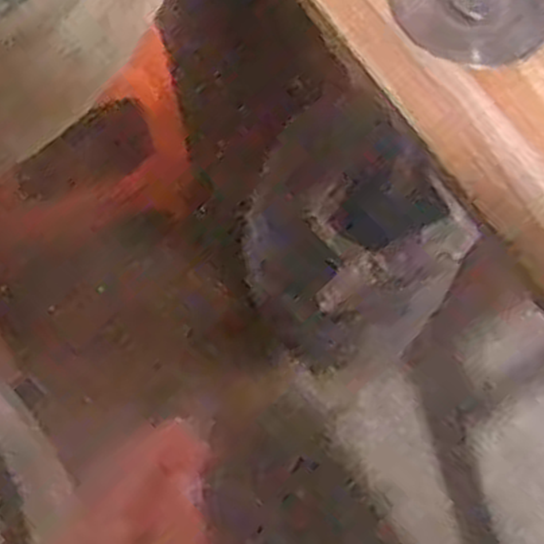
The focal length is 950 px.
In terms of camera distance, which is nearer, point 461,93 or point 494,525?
point 461,93

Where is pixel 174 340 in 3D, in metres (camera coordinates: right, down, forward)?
(-0.139, 0.096, 1.349)

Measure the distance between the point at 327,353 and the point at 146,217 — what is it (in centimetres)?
33.1

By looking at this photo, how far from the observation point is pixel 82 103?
100.6 cm

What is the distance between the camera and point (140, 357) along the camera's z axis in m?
1.343

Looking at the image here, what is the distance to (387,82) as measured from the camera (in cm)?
77.3

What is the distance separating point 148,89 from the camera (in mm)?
1182

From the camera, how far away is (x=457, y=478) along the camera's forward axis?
1.395 meters

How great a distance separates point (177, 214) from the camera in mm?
1293

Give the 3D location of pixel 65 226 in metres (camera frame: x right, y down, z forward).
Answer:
(-0.275, -0.060, 1.242)

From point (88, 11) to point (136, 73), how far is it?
0.265 meters

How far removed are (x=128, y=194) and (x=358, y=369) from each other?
41.9 cm

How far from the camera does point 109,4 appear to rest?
935 mm

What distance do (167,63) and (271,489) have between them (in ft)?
2.090

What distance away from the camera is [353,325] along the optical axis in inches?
53.68

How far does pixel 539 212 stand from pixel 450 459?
0.721 meters

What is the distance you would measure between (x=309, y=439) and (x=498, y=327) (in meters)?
0.318

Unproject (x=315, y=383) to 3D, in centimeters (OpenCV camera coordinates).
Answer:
(6.1, 16.0, 140.0)

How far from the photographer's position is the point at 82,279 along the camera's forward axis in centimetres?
129.3

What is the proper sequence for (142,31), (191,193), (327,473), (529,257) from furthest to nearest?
(327,473) > (191,193) > (142,31) > (529,257)

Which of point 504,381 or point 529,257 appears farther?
point 504,381

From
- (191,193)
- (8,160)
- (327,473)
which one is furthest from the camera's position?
(327,473)
